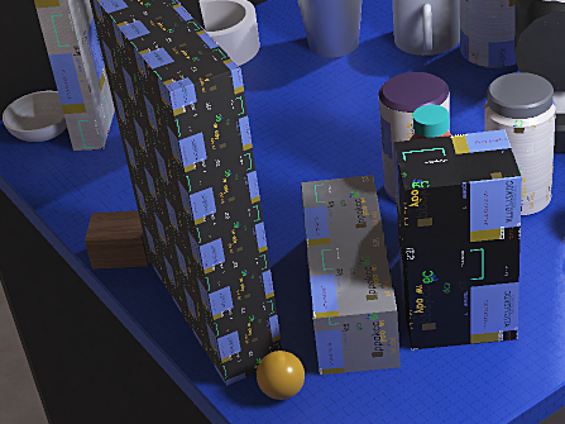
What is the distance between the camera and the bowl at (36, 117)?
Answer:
approx. 134.8 centimeters
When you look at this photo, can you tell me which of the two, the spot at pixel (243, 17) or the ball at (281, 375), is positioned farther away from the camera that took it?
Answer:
the spot at pixel (243, 17)
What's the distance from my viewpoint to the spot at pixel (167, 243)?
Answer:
approx. 101.2 centimeters
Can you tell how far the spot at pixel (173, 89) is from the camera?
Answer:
approx. 80.8 centimeters
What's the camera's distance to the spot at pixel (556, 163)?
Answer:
approx. 118.6 centimeters
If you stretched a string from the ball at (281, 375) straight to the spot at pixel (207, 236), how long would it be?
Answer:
approx. 14.0 centimeters
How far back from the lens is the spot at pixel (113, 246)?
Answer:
approx. 111.2 centimeters
